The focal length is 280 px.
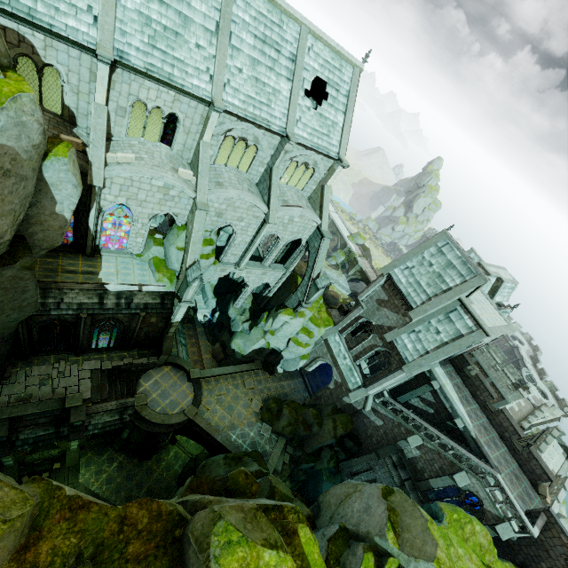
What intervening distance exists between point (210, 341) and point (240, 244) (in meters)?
19.1

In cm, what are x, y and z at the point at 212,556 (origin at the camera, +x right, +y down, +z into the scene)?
(-181, 691, 721)

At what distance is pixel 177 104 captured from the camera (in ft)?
57.5

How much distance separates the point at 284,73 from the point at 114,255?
1796 centimetres

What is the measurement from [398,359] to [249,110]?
2326 cm

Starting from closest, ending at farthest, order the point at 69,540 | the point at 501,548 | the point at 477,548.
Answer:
the point at 69,540 → the point at 477,548 → the point at 501,548

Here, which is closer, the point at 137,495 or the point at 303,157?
the point at 303,157

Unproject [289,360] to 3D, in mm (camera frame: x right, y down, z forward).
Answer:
(645, 8587, 31766)

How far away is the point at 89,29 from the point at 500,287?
50.0 m

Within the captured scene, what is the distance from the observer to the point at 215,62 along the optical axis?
687 inches

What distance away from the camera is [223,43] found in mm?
17453

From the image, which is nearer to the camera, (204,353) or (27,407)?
(27,407)

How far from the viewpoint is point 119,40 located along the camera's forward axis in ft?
48.4

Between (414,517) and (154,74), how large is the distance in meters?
26.8

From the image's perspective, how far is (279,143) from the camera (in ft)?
72.2

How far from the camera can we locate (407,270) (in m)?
25.2

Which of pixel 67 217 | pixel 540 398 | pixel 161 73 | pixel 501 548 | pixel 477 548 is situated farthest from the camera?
pixel 540 398

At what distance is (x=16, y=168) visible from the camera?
963cm

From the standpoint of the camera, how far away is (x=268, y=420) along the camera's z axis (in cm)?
2823

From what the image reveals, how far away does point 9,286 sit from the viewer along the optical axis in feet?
39.4

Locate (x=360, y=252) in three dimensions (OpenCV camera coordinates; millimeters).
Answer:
(17182, -7051, 63562)

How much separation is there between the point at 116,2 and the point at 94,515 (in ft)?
72.0

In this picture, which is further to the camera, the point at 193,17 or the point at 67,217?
the point at 193,17
